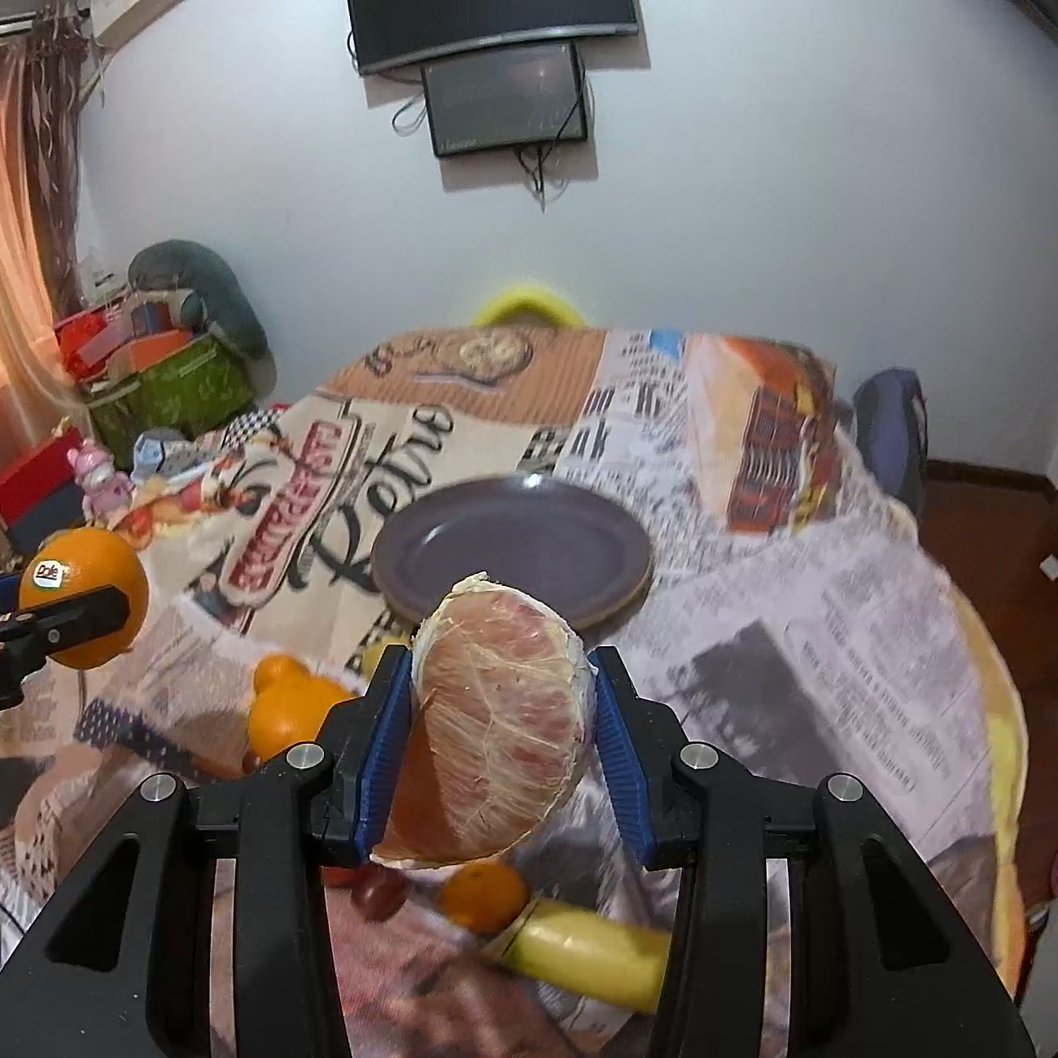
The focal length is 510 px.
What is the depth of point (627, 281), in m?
1.179
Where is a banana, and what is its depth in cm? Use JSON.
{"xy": [585, 953], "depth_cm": 13.8}
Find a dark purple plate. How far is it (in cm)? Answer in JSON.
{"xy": [512, 550], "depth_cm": 36.2}
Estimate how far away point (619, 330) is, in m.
0.636
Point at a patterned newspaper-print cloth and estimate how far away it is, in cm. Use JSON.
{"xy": [837, 611], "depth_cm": 27.3}
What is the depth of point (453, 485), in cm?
42.0
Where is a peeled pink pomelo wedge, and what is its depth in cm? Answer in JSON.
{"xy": [496, 725], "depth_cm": 10.0}
